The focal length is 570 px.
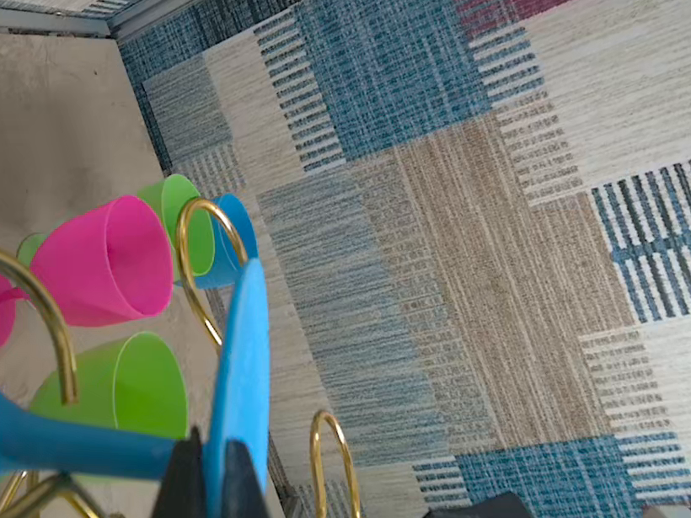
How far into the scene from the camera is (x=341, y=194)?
80.4 centimetres

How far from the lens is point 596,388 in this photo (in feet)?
2.689

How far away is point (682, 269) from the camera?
2.490ft

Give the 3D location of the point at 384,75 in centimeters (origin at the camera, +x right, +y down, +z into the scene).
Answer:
(4.8, -22.7, 74.7)

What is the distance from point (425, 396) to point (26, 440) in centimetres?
78.3

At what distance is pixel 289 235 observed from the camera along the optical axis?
83.6 centimetres

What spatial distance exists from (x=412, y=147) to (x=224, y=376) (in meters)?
0.699

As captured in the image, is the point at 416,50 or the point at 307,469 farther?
the point at 307,469

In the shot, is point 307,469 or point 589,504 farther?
point 307,469

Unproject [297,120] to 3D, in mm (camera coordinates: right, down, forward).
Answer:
(-69, -182, 785)

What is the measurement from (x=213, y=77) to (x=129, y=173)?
197 mm

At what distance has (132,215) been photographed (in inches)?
16.35

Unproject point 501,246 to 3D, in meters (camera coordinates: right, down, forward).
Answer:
(0.186, -0.022, 0.786)

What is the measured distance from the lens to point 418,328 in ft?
2.752

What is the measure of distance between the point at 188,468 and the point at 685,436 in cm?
85.0

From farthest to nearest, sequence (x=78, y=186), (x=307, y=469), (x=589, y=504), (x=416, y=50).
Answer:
(x=307, y=469), (x=589, y=504), (x=416, y=50), (x=78, y=186)

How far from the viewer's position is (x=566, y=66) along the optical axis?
0.711 metres

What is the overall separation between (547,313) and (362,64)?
0.371 metres

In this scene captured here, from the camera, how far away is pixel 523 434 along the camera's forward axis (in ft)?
2.803

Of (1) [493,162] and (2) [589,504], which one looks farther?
(2) [589,504]

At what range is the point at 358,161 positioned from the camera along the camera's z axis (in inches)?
30.95

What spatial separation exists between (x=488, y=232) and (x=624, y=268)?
148mm

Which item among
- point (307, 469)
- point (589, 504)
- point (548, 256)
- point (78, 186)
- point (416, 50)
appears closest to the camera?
point (78, 186)
